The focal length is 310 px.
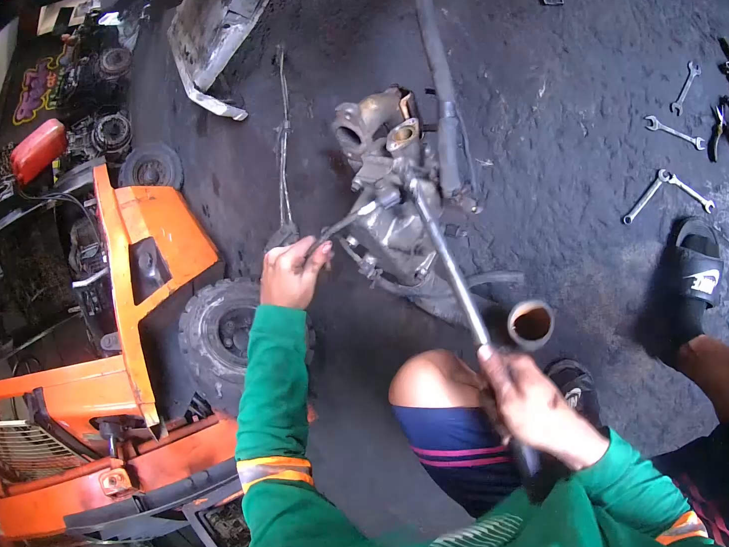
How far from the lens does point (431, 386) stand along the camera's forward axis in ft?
1.277

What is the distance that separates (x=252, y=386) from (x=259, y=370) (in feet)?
0.081

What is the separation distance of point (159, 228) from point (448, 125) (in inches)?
50.79

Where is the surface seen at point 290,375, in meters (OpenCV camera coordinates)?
(-0.100, 0.134, 0.386)

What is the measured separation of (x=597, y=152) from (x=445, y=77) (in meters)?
0.331

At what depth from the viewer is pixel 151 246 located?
1052 millimetres

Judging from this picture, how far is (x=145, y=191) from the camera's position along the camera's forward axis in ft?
3.855

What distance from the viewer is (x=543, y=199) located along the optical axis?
0.503 meters

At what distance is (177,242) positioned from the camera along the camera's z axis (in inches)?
43.54

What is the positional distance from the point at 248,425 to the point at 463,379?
0.310 metres

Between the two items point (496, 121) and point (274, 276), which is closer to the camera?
point (274, 276)

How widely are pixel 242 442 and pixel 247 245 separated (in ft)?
3.284

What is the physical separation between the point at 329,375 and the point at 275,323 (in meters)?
0.843

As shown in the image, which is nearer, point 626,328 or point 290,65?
point 626,328

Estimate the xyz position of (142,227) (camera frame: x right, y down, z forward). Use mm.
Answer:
(-1023, -216, 1133)

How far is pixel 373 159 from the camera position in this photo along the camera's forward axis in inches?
17.17

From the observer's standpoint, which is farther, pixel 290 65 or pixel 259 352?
pixel 290 65

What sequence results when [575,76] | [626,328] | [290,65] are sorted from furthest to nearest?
[290,65], [626,328], [575,76]

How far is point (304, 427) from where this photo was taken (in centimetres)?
39.6

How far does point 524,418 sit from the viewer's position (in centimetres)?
22.5

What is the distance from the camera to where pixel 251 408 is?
0.364 meters

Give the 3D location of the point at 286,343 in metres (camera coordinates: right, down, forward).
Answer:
(-0.105, 0.092, 0.398)

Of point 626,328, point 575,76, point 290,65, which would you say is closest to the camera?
point 575,76
